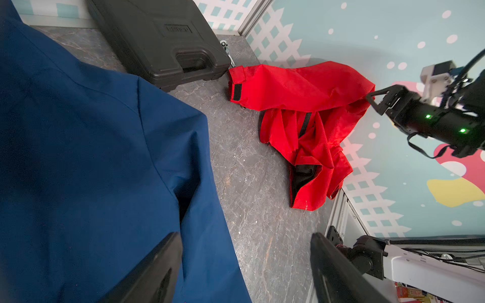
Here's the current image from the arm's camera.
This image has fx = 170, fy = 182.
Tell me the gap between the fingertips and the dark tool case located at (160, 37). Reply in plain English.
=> The dark tool case located at (160, 37) lies roughly 37.8 cm from the fingertips.
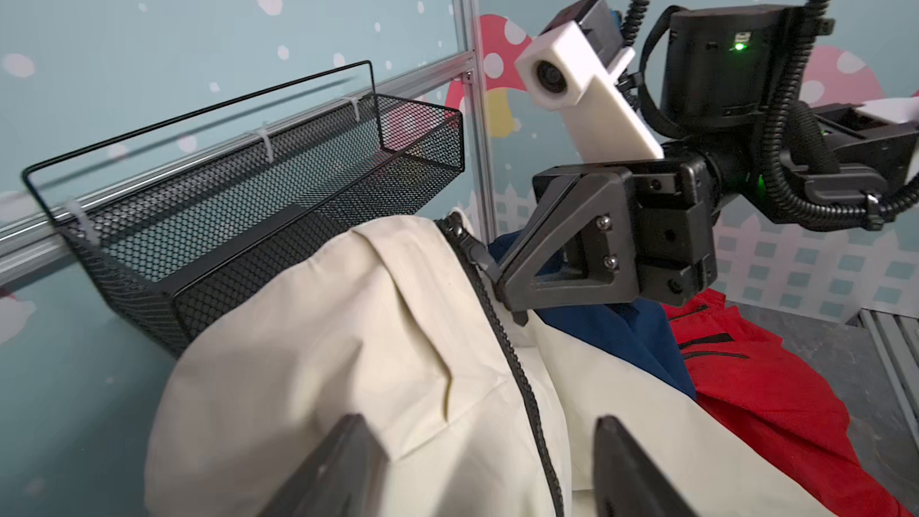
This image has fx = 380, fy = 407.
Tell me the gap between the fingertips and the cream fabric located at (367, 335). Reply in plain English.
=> The cream fabric located at (367, 335) lies roughly 4.6 cm from the fingertips.
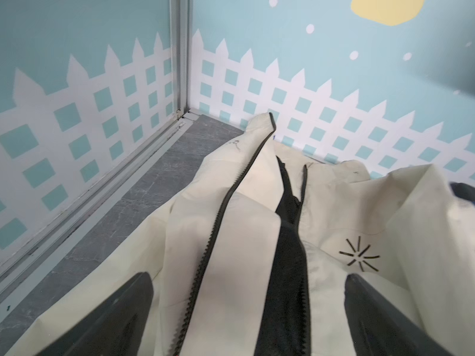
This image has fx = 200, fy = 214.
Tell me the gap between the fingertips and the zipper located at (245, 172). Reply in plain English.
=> The zipper located at (245, 172) lies roughly 20.2 cm from the fingertips.
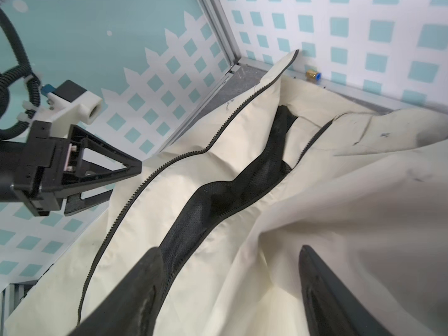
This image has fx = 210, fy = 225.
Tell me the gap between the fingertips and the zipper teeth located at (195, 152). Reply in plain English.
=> The zipper teeth located at (195, 152) lies roughly 25.8 cm from the fingertips.
